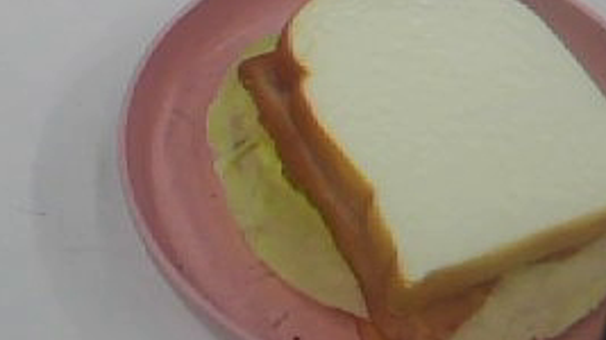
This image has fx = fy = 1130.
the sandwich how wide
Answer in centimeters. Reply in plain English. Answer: The sandwich measures 14.5 cm across.
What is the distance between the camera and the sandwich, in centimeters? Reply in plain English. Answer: From the lens, the sandwich is about 39.4 cm away.
